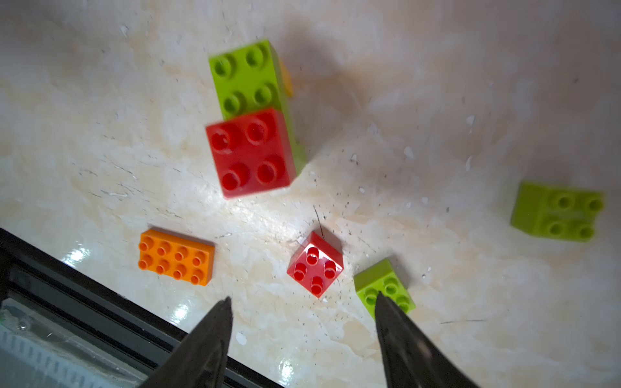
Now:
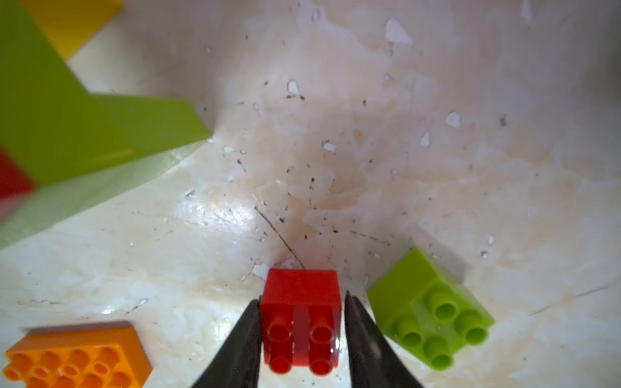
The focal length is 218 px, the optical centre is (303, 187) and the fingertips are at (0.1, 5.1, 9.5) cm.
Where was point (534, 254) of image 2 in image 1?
[450, 286]
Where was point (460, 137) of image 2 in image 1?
[426, 209]
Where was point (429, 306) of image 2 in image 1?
[384, 286]
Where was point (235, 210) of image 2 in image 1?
[302, 203]
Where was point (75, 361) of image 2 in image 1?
[181, 252]
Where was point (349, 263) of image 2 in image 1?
[351, 254]
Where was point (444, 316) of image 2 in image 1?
[390, 292]
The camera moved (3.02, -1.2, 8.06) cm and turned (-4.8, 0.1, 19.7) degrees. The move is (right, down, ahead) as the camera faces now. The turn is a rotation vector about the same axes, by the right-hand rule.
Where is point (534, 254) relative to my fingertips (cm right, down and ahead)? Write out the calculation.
Match in image 1: (450, 286)
Lens distortion: small
Corrected for the turn = (450, 286) rotated by (4.8, -0.1, -19.7) degrees = (467, 212)
Shift in x = 467 − 534 = -67 px
Pixels from centre = 467 − 303 = 164 px
Depth = (focal length × move right − pixels from centre × move ahead) ÷ shift = (218 × 3.02 − 164 × 8.06) ÷ (-67) = (658.36 − 1321.84) ÷ (-67) = -663.48 ÷ (-67) = 9.9 cm
Right of the camera = (x − centre x) × depth ÷ focal length = (534 − 303) × 9.9 ÷ 218 = 10.5 cm
Down from the camera = (y − centre y) × depth ÷ focal length = (254 − 187) × 9.9 ÷ 218 = 3.0 cm
From the fingertips = (right, down, depth) − fingertips = (10.5, 3.0, 9.9) − (0.1, 5.1, 9.5) = (10.4, -2.1, 0.4) cm
Between the fingers? no
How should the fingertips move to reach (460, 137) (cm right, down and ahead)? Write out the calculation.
Match in image 1: (426, 209)
Lens distortion: small
Corrected for the turn = (426, 209) rotated by (4.8, -0.1, -19.7) degrees = (423, 148)
Shift in x = 423 − 460 = -37 px
Pixels from centre = 423 − 303 = 120 px
Depth = (focal length × move right − pixels from centre × move ahead) ÷ shift = (218 × 3.02 − 120 × 8.06) ÷ (-37) = (658.36 − 967.2) ÷ (-37) = -308.84 ÷ (-37) = 8.3 cm
Right of the camera = (x − centre x) × depth ÷ focal length = (460 − 303) × 8.3 ÷ 218 = 6.0 cm
Down from the camera = (y − centre y) × depth ÷ focal length = (137 − 187) × 8.3 ÷ 218 = -1.9 cm
From the fingertips = (right, down, depth) − fingertips = (6.0, -1.9, 8.3) − (0.1, 5.1, 9.5) = (5.9, -7.0, -1.2) cm
Between the fingers? no
